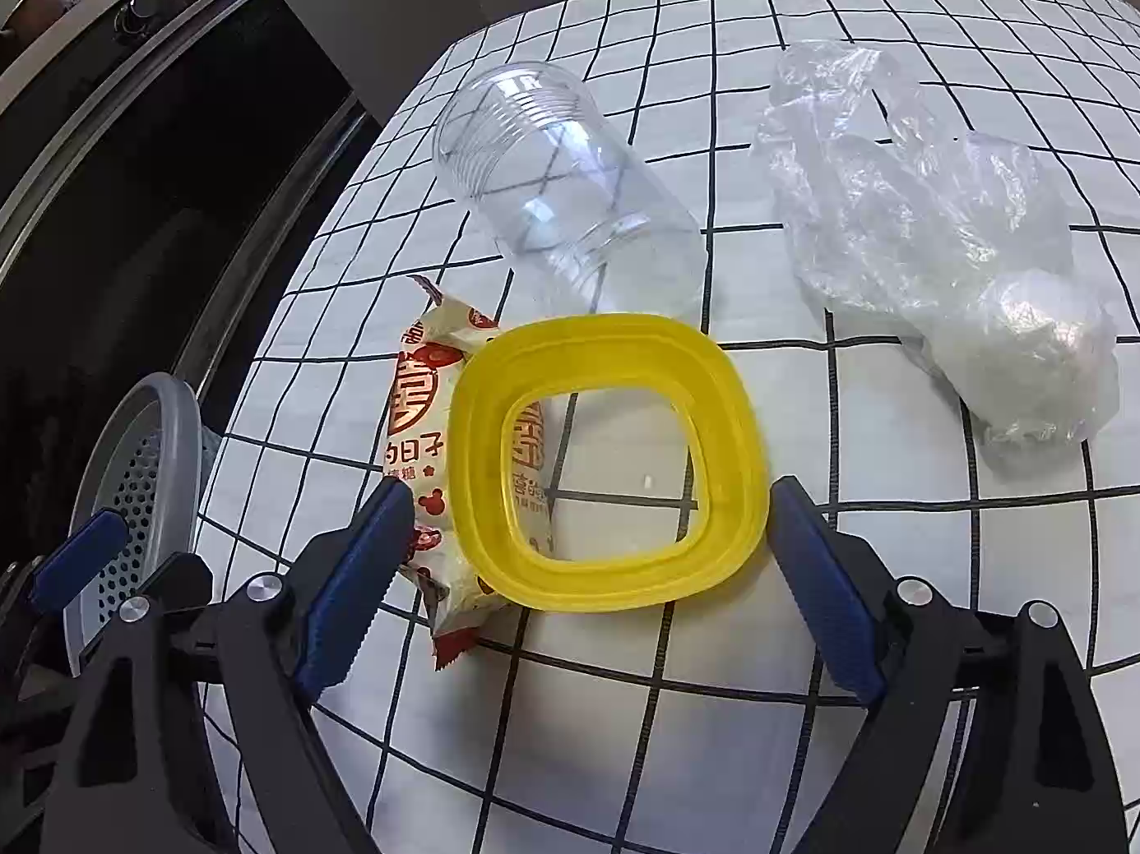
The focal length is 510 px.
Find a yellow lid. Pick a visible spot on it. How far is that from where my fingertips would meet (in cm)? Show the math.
Where the fingertips would meet: at (592, 502), depth ≈ 12.9 cm
Yellow lid: at (559, 355), depth ≈ 12.9 cm
Forward = object depth - fingertip depth = 12.9 - 12.9 = 0.0 cm
Right of the fingertips ≈ -0.8 cm
Down from the fingertips ≈ -3.8 cm
Distance = √(forward² + right² + down²) = √(0.0² + (-0.8)² + (-3.8)²) = 3.9 cm
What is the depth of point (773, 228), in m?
0.161
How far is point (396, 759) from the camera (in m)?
0.112
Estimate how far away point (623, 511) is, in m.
0.132
